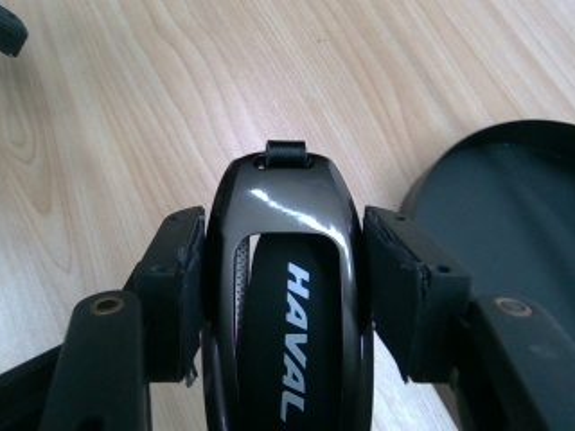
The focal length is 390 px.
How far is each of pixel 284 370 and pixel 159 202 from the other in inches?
6.86

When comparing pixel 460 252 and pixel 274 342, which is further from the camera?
pixel 460 252

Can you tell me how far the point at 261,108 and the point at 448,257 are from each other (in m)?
0.201

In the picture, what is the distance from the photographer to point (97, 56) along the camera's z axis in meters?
0.255

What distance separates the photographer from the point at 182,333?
6.8 centimetres

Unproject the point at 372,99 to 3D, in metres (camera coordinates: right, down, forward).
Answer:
(0.055, -0.076, 0.263)

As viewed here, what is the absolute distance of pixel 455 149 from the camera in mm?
248

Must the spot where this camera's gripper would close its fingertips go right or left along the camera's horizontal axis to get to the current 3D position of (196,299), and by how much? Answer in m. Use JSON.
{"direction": "left", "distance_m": 0.017}

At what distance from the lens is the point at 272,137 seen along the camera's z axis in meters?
0.249

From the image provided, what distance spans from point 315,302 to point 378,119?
202 mm

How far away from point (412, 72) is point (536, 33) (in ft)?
0.317

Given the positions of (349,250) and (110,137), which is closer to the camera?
(349,250)

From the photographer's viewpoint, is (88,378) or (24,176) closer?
(88,378)

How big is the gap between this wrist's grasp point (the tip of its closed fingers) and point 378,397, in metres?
0.144

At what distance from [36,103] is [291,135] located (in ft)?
0.555

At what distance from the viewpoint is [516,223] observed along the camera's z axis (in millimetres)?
247

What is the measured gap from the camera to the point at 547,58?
0.931 feet

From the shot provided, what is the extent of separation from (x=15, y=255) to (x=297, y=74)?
0.210 meters

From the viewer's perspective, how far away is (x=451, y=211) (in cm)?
24.5

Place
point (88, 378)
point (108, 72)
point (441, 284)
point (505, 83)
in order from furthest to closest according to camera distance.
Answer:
point (505, 83) > point (108, 72) > point (441, 284) > point (88, 378)

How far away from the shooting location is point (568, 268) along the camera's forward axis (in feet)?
0.794

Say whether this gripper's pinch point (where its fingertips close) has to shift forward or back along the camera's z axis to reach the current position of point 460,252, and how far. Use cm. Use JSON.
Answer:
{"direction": "forward", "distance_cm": 12.6}

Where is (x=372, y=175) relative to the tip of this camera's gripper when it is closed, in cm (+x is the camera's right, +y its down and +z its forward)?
(5.4, -3.2, 13.6)

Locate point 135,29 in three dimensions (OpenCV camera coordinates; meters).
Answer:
(-0.106, -0.130, 0.263)

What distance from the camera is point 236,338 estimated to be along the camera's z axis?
79 mm

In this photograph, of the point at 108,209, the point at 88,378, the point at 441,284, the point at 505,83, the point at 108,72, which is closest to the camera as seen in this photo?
the point at 88,378

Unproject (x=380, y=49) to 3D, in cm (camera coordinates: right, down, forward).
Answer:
(6.3, -11.4, 27.5)
